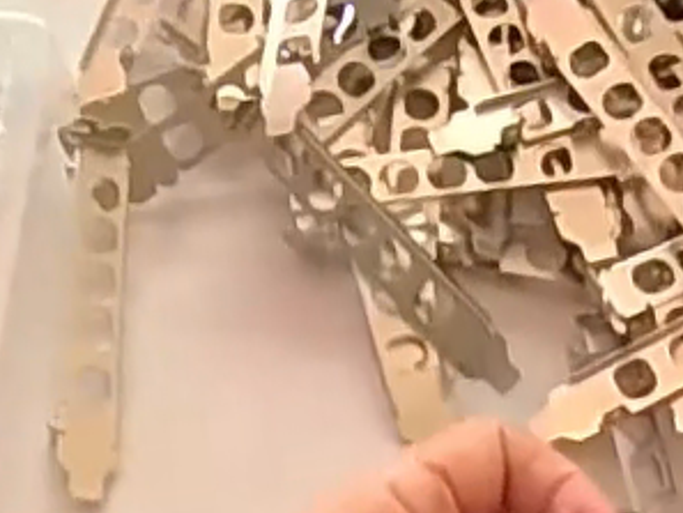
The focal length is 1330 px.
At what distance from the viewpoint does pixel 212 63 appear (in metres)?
0.450

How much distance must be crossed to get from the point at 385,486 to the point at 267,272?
12.7 cm

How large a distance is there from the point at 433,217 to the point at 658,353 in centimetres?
8.7

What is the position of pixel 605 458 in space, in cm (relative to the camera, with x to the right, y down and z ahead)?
(7.9, 6.0, 39.9)

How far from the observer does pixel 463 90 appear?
0.451 metres

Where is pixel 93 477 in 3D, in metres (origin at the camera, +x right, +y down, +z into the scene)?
(-0.073, 0.065, 0.393)

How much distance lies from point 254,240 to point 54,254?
2.62 inches

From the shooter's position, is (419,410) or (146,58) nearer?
(419,410)

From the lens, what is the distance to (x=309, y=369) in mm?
421

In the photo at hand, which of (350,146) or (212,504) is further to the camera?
(350,146)

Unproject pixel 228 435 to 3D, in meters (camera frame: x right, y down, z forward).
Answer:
(-0.035, 0.055, 0.409)

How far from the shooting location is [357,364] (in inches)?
16.57

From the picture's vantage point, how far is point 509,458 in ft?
1.120

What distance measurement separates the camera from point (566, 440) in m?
0.402

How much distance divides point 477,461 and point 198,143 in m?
0.163

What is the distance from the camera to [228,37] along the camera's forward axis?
45.7 cm

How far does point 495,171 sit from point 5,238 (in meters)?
0.155

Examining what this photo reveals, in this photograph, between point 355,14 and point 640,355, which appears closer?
point 640,355

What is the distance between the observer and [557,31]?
44.5 centimetres

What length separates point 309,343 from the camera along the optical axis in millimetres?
425

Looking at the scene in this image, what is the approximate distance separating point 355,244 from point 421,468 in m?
0.114
